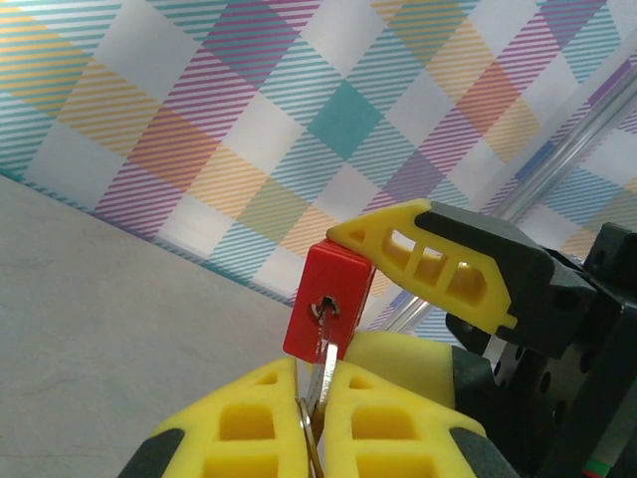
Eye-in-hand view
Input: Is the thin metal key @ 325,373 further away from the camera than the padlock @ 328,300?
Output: no
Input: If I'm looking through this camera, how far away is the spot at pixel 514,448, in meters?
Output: About 0.108m.
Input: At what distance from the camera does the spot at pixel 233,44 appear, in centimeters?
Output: The spot at pixel 233,44 sits about 48.0cm away.
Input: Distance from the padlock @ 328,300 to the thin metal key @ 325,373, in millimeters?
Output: I get 43mm.
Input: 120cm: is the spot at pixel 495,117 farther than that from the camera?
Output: no
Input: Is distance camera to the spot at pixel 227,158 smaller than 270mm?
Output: no
